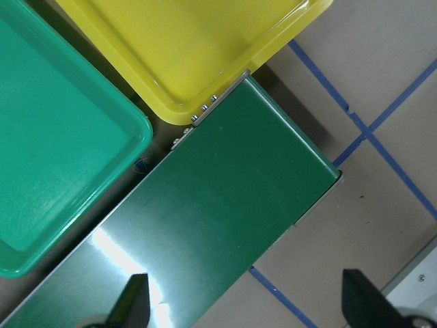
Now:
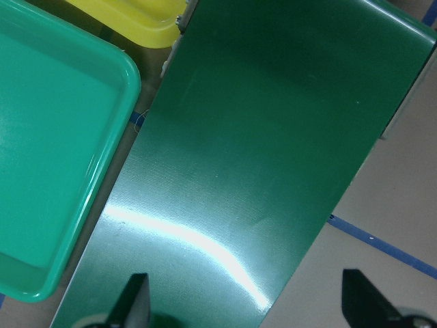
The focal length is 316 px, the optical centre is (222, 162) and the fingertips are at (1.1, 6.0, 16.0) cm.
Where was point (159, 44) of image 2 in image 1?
[173, 122]
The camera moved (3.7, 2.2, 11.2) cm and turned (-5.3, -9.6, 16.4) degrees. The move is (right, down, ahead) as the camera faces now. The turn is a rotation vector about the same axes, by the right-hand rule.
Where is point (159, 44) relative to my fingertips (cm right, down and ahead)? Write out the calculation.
Match in image 1: (173, 122)
Lens distortion: small
Corrected for the turn = (173, 122) rotated by (5.3, 9.6, -16.4) degrees = (212, 101)
Shift in y = 101 − 44 = 57 px
Pixels from centre = 101 − 162 = -61 px
Depth = (focal length × move down − pixels from centre × move ahead) ÷ shift = (316 × 2.2 − (-61) × 11.2) ÷ 57 = (695.2 − (-683.2)) ÷ 57 = 1378.4 ÷ 57 = 24.2 cm
Right of the camera = (x − centre x) × depth ÷ focal length = (159 − 222) × 24.2 ÷ 316 = -4.8 cm
Down from the camera = (y − centre y) × depth ÷ focal length = (44 − 162) × 24.2 ÷ 316 = -9.0 cm
From the fingertips = (right, down, depth) − fingertips = (-4.8, -9.0, 24.2) − (1.1, 6.0, 16.0) = (-5.9, -15.0, 8.2) cm
Would closing now pinch that exact spot? no
